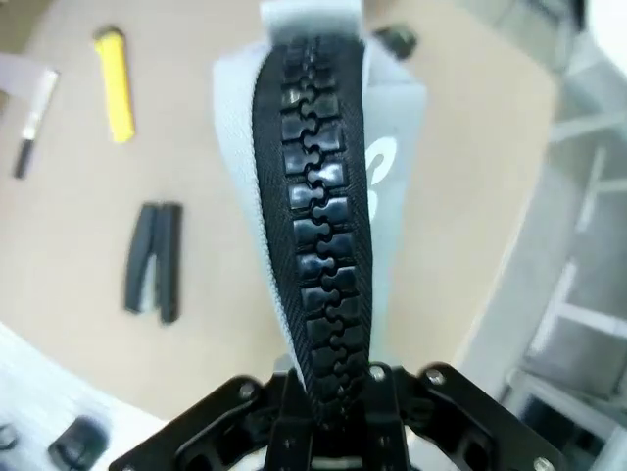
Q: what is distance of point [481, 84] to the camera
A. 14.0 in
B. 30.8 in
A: A
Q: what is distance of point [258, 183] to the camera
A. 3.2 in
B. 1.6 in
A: A
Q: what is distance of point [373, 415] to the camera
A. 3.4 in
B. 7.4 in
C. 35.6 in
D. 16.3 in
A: A
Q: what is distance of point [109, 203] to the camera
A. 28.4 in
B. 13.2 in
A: B
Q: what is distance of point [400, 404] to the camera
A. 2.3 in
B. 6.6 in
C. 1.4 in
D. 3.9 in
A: D
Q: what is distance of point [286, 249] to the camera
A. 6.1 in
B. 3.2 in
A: B
